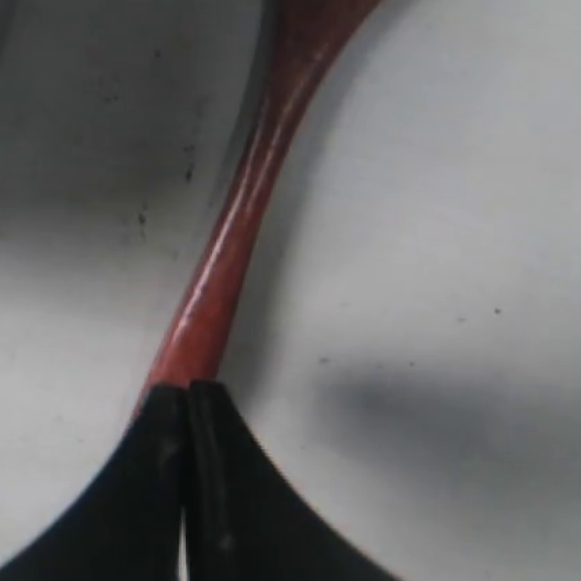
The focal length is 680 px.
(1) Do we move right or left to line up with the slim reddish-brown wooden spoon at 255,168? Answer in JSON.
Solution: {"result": "right"}
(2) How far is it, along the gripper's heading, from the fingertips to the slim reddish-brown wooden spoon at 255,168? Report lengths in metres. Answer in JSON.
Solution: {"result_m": 0.03}
